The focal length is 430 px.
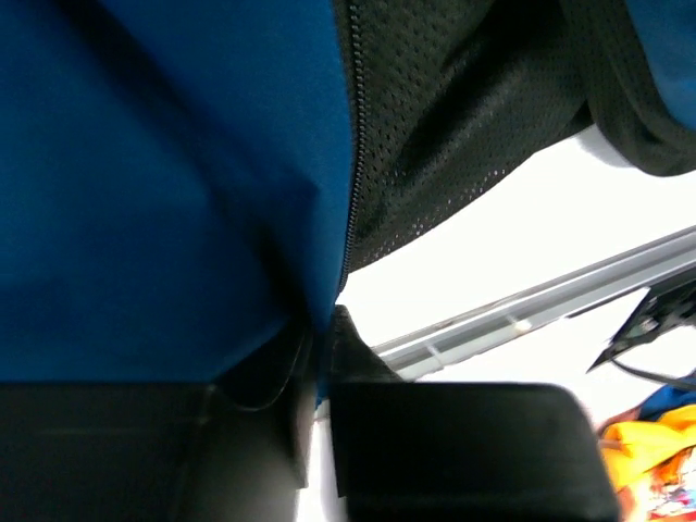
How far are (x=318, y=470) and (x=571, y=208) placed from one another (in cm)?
21.3

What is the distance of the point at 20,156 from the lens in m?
0.09

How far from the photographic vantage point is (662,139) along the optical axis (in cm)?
16.7

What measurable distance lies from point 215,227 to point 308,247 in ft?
0.09

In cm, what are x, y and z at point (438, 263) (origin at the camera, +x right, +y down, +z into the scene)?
(4.5, -0.1, 19.4)

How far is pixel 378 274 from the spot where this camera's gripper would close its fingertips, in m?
0.04

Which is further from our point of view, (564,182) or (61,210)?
(564,182)

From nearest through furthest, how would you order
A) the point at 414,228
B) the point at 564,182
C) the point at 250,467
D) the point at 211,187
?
the point at 250,467
the point at 211,187
the point at 414,228
the point at 564,182

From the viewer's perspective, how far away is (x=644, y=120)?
6.17 inches

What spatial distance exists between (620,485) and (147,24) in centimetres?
76.6

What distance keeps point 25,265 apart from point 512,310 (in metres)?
0.24

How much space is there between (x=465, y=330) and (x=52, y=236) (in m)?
0.21

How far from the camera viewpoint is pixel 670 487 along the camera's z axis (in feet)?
1.93

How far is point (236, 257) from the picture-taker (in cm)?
12.8

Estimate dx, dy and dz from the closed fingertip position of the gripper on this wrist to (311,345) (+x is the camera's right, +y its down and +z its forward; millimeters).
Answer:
(-3, 6, -27)

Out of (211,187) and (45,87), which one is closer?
(45,87)

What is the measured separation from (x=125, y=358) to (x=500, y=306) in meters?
0.20

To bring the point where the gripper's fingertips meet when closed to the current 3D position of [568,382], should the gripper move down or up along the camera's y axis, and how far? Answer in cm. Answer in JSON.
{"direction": "down", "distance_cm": 9.5}

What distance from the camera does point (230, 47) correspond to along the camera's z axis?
0.289 ft

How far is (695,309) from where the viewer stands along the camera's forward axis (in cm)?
39.0

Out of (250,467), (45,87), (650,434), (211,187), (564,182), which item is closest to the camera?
(250,467)

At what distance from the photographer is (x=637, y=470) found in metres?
0.59

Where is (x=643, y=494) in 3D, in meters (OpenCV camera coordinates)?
(0.432, 0.326, 0.601)

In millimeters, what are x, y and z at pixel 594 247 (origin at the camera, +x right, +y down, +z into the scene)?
(153, -11, 254)

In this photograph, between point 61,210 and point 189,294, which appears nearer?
point 61,210

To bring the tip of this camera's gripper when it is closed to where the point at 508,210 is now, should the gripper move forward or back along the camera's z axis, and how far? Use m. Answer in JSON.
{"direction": "forward", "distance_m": 0.043}

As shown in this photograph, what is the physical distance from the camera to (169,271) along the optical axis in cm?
12.4
